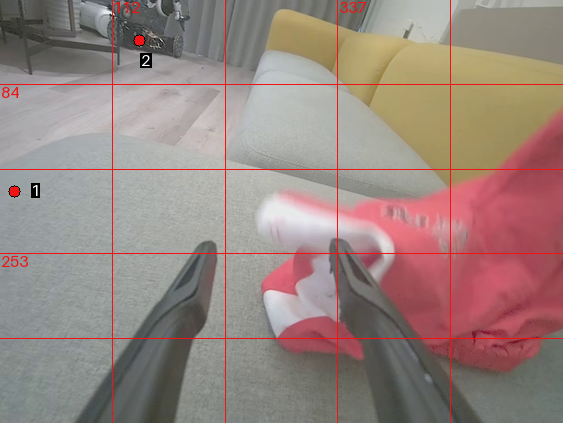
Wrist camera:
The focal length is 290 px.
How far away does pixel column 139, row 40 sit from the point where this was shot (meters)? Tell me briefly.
The z-distance from the camera to pixel column 139, row 40 is 2.667 m.

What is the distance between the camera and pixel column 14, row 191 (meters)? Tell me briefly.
The distance from the camera to pixel column 14, row 191 is 0.257 m.

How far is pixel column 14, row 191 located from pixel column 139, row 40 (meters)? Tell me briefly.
distance from pixel column 14, row 191 to pixel column 139, row 40 is roughly 3.082 m

